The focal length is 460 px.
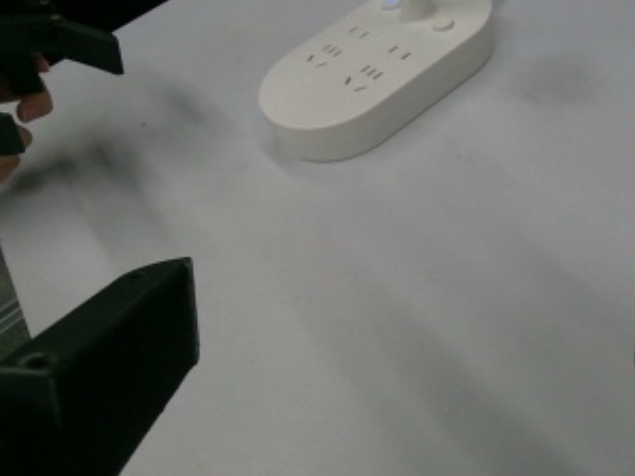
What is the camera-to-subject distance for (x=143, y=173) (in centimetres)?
35.9

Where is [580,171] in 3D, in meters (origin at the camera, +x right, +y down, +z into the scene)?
(0.145, -0.037, 0.239)

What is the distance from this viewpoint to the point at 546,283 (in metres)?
0.210

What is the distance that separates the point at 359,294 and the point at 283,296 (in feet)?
0.142

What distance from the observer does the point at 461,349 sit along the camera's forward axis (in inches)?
8.15

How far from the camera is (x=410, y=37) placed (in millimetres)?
303

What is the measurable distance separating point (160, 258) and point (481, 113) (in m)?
0.224

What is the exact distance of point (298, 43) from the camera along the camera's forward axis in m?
0.399

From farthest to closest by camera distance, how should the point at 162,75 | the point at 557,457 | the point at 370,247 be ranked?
1. the point at 162,75
2. the point at 370,247
3. the point at 557,457

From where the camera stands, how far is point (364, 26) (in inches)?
12.85

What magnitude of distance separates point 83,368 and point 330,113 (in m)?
0.240

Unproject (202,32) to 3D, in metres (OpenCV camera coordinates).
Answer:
(-0.110, -0.199, 0.462)

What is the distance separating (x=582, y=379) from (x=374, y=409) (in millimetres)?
90

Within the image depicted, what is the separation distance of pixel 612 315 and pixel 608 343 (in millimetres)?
14

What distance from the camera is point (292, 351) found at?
236 millimetres

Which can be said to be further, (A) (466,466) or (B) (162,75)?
(B) (162,75)

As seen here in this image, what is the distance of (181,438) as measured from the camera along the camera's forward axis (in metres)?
0.229

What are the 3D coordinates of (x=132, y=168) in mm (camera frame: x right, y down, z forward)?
(-138, -52, 366)

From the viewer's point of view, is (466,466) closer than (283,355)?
Yes

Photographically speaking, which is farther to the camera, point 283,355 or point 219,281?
point 219,281

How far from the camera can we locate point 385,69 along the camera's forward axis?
292 mm

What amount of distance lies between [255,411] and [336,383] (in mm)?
41

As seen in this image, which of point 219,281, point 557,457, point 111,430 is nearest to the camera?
point 111,430
